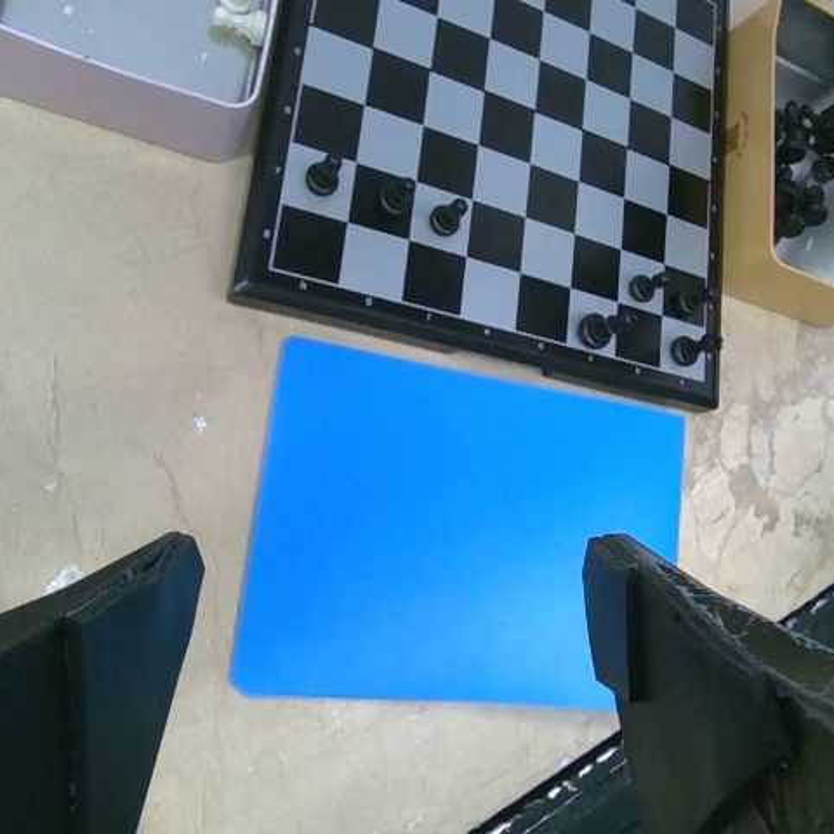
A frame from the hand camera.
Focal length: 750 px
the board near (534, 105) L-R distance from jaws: right by 6 centimeters
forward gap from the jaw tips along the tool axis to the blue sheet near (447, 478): 15 centimeters
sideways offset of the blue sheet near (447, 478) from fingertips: right by 1 centimeter
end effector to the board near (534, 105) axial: 32 centimeters
